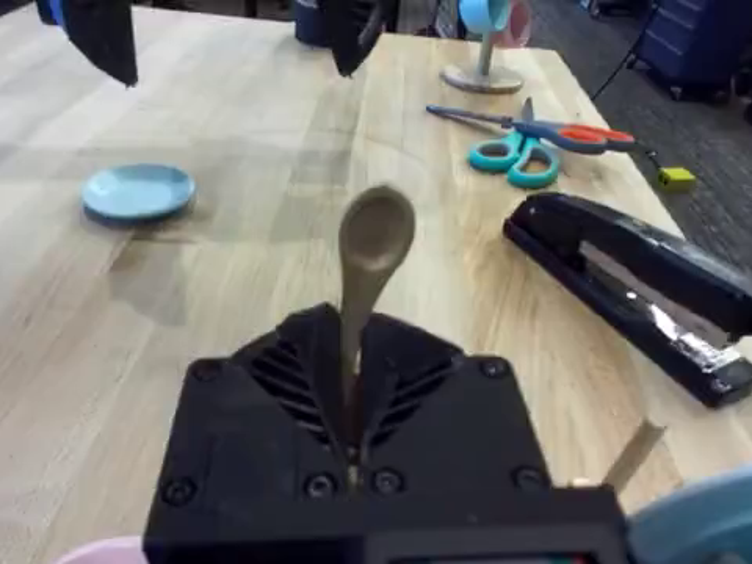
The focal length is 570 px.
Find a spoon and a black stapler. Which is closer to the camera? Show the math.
Spoon: at (386, 240), depth ≈ 17.4 cm
Black stapler: at (674, 298), depth ≈ 32.0 cm
Depths: 17.4 < 32.0
Closer to the camera: spoon
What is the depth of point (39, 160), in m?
0.47
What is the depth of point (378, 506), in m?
0.10
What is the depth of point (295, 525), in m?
0.10
